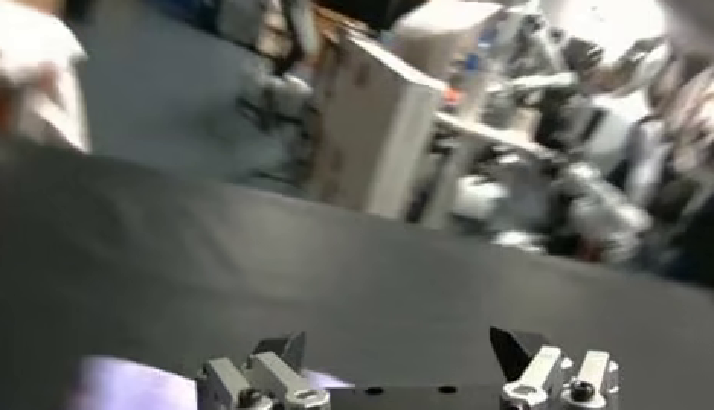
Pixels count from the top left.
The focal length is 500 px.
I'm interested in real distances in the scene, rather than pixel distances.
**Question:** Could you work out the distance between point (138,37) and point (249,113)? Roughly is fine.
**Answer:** Somewhere around 5 ft.

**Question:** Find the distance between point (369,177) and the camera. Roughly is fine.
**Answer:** I'd say 5 ft.

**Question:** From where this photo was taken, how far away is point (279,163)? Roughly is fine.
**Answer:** 10 ft from the camera.

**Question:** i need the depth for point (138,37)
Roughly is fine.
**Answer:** Somewhere near 15 ft.

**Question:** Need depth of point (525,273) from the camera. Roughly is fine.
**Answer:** It's roughly 2 ft from the lens.

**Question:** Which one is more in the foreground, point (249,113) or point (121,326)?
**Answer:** That would be point (121,326).

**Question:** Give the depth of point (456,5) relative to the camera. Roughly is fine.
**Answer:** About 9 ft.

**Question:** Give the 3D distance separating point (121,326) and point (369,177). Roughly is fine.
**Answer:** roughly 4 ft

